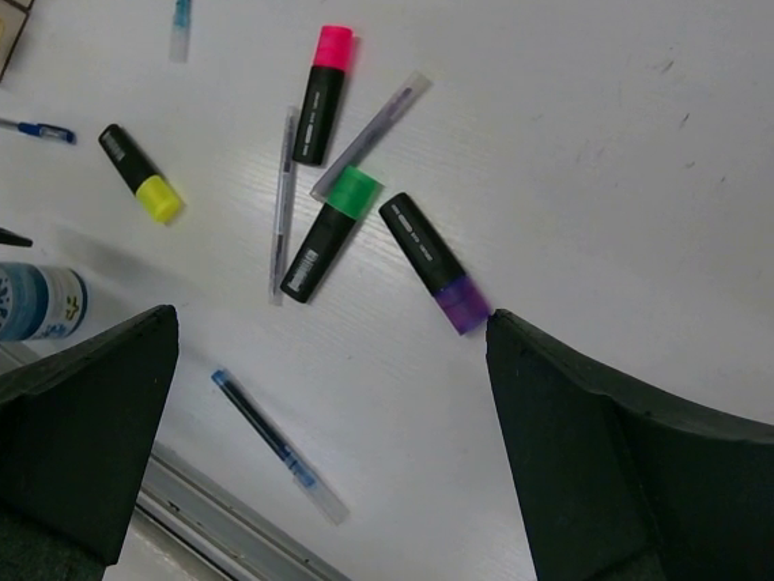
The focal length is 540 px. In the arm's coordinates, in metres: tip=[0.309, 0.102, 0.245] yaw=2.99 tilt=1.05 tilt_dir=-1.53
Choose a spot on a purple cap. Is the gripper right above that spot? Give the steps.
Purple cap: at (461, 301)
Spot straight below the gripper: (451, 325)
Offset right in the image: about 0.008 m
Offset up in the image: about 0.015 m
Image right, in the arm's axes = (cos(yaw), sin(yaw)) = (cos(2.99), sin(2.99)) = (-0.989, 0.151)
Image up, in the arm's axes = (-sin(yaw), cos(yaw)) = (-0.151, -0.989)
Move = offset right * image right + offset up * image up = 0.008 * (-0.989, 0.151) + 0.015 * (-0.151, -0.989) = (-0.010, -0.014) m
Target = tip + move = (0.309, 0.102) + (-0.010, -0.014) = (0.299, 0.088) m
Length of the move = sqrt((-0.010)^2 + (-0.014)^2) = 0.017 m
Lined up (within 0.02 m)? 0.017 < 0.02, so yes
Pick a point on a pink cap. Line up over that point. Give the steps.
Pink cap: at (333, 51)
Spot straight below the gripper: (451, 325)
Offset right in the image: about -0.078 m
Offset up in the image: about 0.202 m
Image right, in the arm's axes = (cos(yaw), sin(yaw)) = (cos(2.99), sin(2.99)) = (-0.989, 0.151)
Image up, in the arm's axes = (-sin(yaw), cos(yaw)) = (-0.151, -0.989)
Move = offset right * image right + offset up * image up = -0.078 * (-0.989, 0.151) + 0.202 * (-0.151, -0.989) = (0.047, -0.212) m
Target = tip + move = (0.309, 0.102) + (0.047, -0.212) = (0.356, -0.110) m
Length of the move = sqrt(0.047^2 + (-0.212)^2) = 0.217 m
Lined up before moving (within 0.02 m)? 0.217 >= 0.02, so no
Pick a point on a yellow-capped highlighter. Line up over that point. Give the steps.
Yellow-capped highlighter: at (140, 173)
Spot straight below the gripper: (451, 325)
Offset right in the image: about -0.252 m
Offset up in the image: about 0.126 m
Image right, in the arm's axes = (cos(yaw), sin(yaw)) = (cos(2.99), sin(2.99)) = (-0.989, 0.151)
Image up, in the arm's axes = (-sin(yaw), cos(yaw)) = (-0.151, -0.989)
Move = offset right * image right + offset up * image up = -0.252 * (-0.989, 0.151) + 0.126 * (-0.151, -0.989) = (0.230, -0.163) m
Target = tip + move = (0.309, 0.102) + (0.230, -0.163) = (0.539, -0.061) m
Length of the move = sqrt(0.230^2 + (-0.163)^2) = 0.282 m
Lined up before moving (within 0.02 m)? 0.282 >= 0.02, so no
